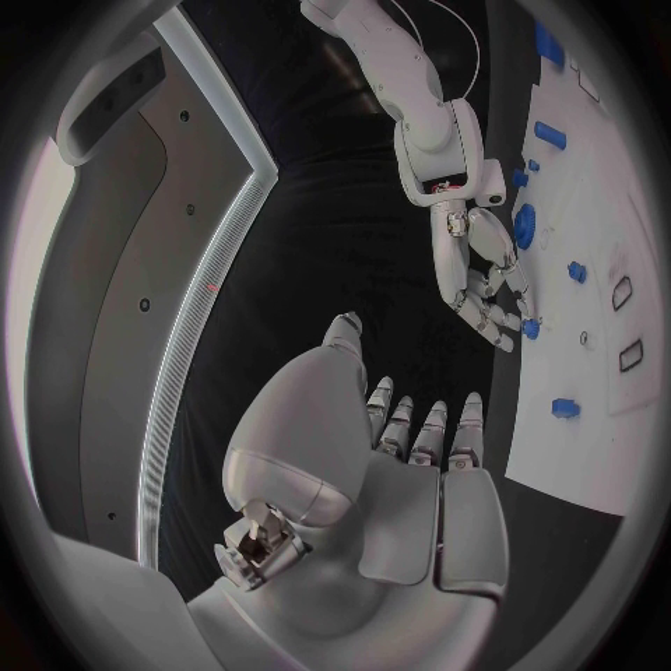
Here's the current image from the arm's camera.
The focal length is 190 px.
**Checking: how far is the spot at x=196, y=200 from my camera right now? I need it in inches. Round it.**
Looks like 40in.

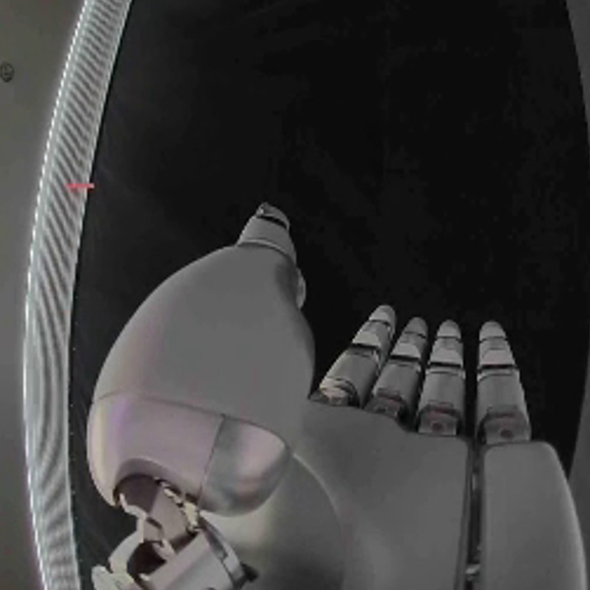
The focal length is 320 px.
**Checking: how far is the spot at x=494, y=153 from my camera right now? I need it in inches. Round it.**
Looks like 20in.

